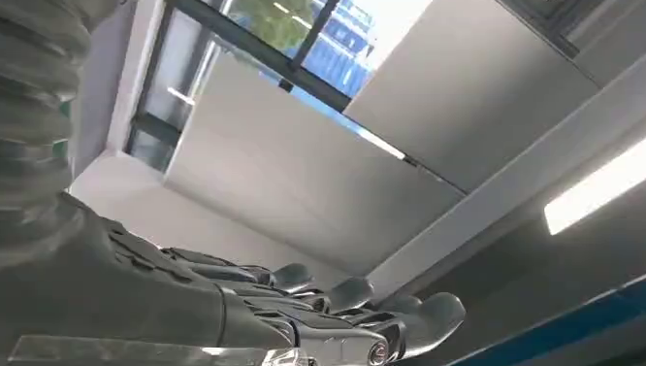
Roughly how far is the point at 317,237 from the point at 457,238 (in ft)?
4.416

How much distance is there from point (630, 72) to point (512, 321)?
5.979ft

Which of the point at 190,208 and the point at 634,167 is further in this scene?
the point at 190,208

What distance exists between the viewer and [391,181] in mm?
3566

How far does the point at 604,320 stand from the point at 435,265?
7.787 ft

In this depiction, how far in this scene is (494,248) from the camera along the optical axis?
3.391m

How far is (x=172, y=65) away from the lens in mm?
3558

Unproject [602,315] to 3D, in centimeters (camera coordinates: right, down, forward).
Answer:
(108.5, 51.2, 152.3)

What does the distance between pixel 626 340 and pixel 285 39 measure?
2802 millimetres

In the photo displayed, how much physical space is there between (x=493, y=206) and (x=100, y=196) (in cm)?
326.8

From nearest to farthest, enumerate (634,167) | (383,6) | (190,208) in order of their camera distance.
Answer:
(634,167), (383,6), (190,208)

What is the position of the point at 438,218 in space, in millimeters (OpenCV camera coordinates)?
(1003, 310, 3549)

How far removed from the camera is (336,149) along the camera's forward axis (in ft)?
11.366

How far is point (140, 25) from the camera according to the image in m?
3.056

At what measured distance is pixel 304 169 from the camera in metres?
3.645

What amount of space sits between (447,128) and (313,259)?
2.014m

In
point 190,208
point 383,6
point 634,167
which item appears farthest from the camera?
point 190,208

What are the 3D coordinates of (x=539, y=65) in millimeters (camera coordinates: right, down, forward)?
(1454, -788, 2707)

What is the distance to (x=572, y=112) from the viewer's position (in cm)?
269.3

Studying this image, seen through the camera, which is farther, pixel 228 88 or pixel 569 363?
pixel 228 88

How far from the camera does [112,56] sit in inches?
121.67

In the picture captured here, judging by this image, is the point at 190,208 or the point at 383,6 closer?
the point at 383,6

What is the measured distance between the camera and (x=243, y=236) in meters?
4.166
